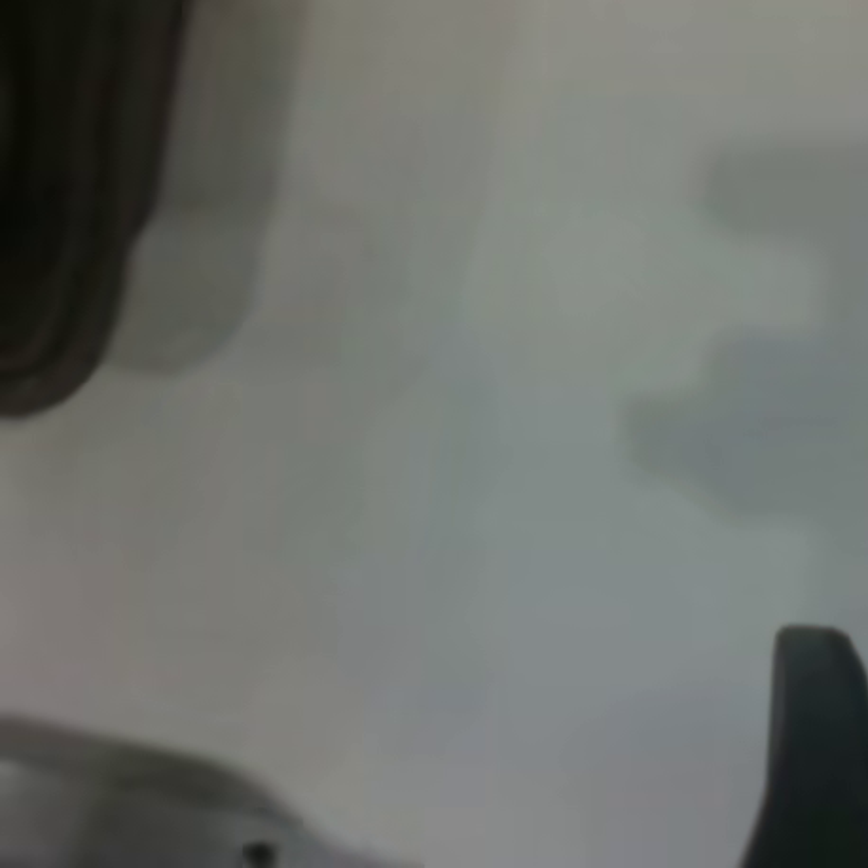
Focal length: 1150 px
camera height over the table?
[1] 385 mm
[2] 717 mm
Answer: [1]
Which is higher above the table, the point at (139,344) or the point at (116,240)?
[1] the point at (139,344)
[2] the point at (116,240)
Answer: [2]
